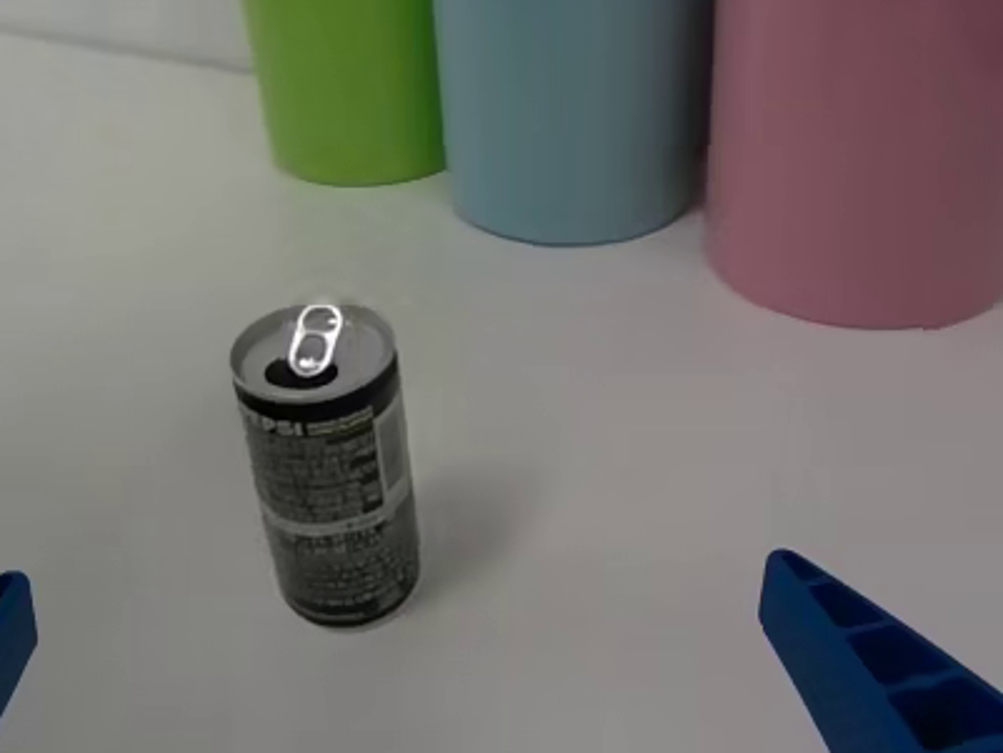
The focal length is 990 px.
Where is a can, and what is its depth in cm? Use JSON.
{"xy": [323, 469], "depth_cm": 30.1}
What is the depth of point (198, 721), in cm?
31.4
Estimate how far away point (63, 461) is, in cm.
42.9
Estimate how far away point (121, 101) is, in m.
0.821
